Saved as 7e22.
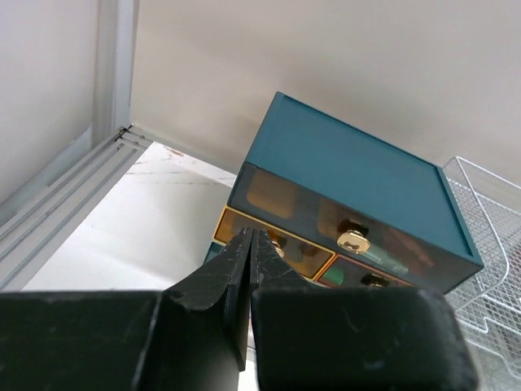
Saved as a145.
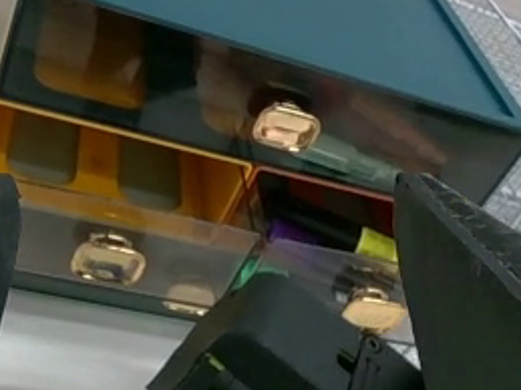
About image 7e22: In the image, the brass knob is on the right.
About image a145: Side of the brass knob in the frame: left.
